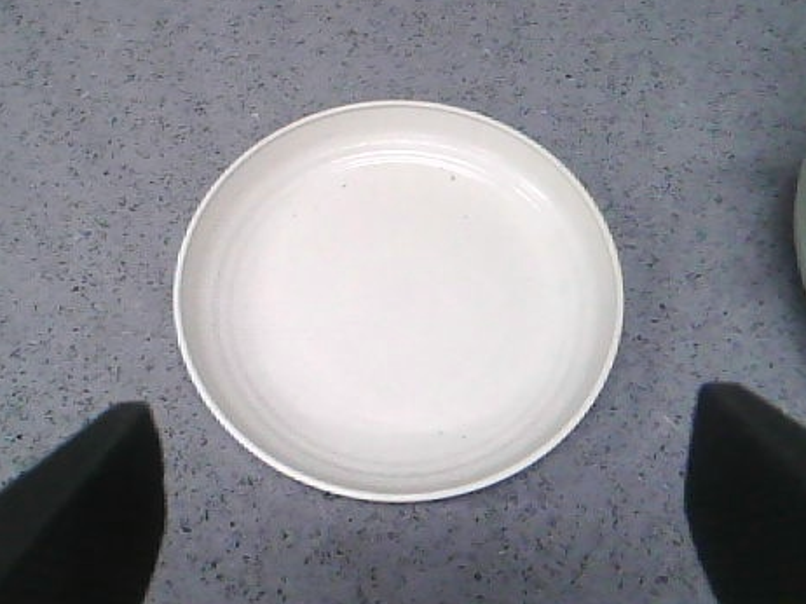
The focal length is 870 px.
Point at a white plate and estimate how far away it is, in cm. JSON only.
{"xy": [400, 297], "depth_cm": 39.7}
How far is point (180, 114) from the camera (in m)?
0.459
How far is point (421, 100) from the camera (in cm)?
47.0
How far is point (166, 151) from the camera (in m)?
0.446
